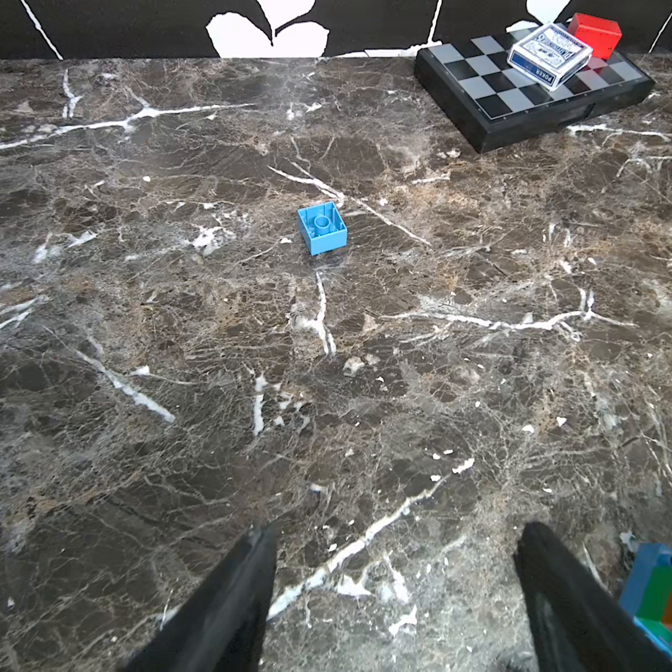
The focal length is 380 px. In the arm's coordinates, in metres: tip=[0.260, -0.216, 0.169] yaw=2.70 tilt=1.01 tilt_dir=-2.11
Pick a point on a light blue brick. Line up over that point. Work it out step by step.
Light blue brick: at (322, 229)
Spot straight below the gripper: (350, 553)
Error right in the picture ≈ -0.036 m
Error up in the picture ≈ 0.217 m
Picture right, in the arm's axes = (cos(yaw), sin(yaw)) = (cos(2.70), sin(2.70)) = (-0.904, 0.427)
Picture up, in the arm's axes = (-sin(yaw), cos(yaw)) = (-0.427, -0.904)
Move = error right * picture right + error up * picture up = -0.036 * (-0.904, 0.427) + 0.217 * (-0.427, -0.904) = (-0.060, -0.212) m
New position = tip + move = (0.260, -0.216) + (-0.060, -0.212) = (0.200, -0.428) m
Length of the move = sqrt((-0.060)^2 + (-0.212)^2) = 0.220 m
Lined up before moving (within 0.02 m)? 0.220 >= 0.02, so no
